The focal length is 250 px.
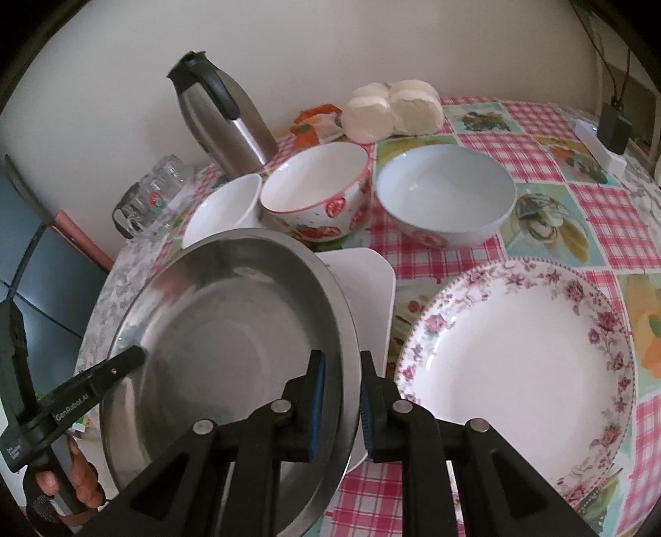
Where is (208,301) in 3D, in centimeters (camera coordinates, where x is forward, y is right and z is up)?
(19.5, -10.7, -0.9)

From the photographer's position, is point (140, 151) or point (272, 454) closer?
point (272, 454)

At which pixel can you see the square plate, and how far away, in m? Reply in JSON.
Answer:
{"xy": [363, 289], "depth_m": 0.183}

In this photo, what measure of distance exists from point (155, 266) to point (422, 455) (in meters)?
0.498

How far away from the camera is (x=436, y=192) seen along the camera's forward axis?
203 mm

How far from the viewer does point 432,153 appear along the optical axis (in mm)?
199

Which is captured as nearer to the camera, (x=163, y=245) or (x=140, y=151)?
(x=163, y=245)

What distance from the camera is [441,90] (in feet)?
1.215

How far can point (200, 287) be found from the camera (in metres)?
0.200

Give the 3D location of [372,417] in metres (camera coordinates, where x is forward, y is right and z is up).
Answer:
(0.077, 0.012, -0.042)

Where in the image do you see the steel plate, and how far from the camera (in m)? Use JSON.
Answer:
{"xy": [231, 343], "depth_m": 0.170}

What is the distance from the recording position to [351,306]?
18.5cm

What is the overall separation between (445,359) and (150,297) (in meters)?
0.251

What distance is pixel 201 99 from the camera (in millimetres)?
292

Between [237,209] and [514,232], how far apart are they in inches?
12.72

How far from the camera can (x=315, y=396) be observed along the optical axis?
89mm

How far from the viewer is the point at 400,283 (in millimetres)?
203

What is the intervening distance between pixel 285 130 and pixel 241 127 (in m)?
0.170
